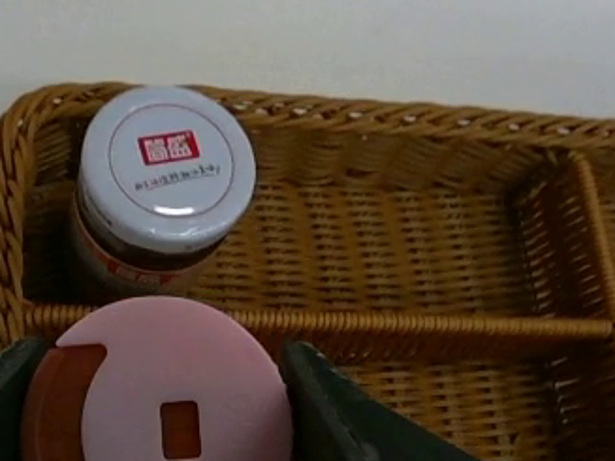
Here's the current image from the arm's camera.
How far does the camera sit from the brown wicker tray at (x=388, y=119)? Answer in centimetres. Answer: It's roughly 35.0 cm from the lens.
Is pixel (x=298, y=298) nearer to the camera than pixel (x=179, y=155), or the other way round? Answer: Pixel (x=179, y=155) is nearer.
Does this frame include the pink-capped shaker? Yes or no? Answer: yes
